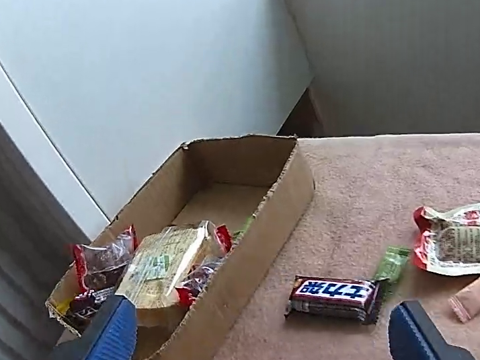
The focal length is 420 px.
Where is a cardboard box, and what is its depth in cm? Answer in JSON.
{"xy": [228, 181], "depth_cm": 49.6}
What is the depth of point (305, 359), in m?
0.29
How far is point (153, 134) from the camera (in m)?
0.55
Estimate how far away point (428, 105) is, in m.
0.86
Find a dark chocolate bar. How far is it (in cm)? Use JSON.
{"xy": [348, 299], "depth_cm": 29.7}
